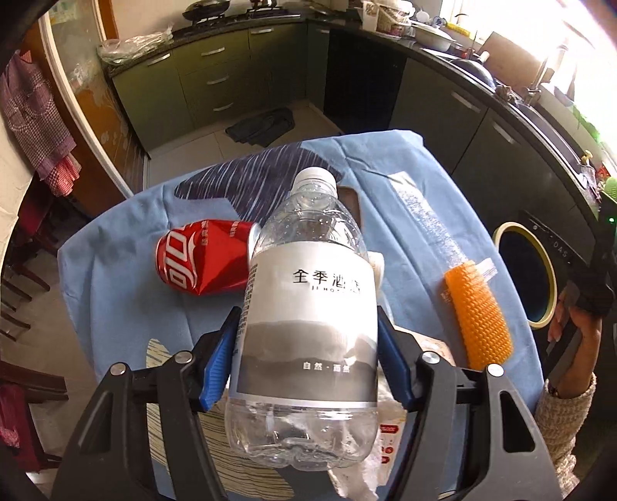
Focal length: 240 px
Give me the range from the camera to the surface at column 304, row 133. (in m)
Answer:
1.501 meters, roughly.
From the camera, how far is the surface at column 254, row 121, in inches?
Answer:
The camera is 60.7 inches from the surface at column 254, row 121.
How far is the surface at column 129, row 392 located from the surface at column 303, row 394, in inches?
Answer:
Approximately 2.4 inches.
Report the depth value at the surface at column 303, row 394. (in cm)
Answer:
6.6 centimeters, roughly.
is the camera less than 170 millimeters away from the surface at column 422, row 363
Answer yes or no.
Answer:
Yes
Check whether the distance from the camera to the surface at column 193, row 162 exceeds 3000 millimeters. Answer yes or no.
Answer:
No
